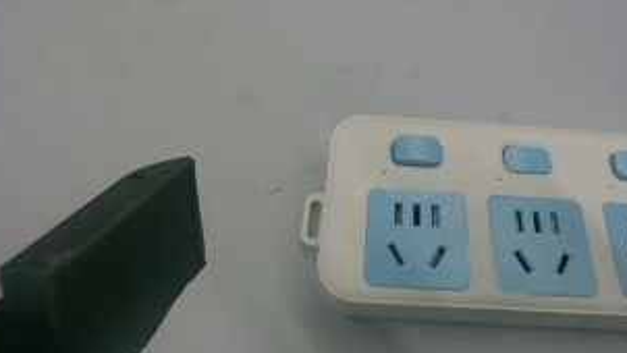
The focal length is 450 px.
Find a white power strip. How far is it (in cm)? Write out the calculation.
Pixel: (470, 229)
Edge pixels: (522, 322), (535, 129)
Apparent span = sqrt((535 - 522)^2 + (322 - 129)^2) = 193 px
Actual span: about 7.2 cm
Depth = focal length * actual span / apparent span = 450 * 7.2 / 193 = 16.8 cm
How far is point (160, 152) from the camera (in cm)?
19.4
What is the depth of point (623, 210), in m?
0.161
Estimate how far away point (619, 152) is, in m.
0.171
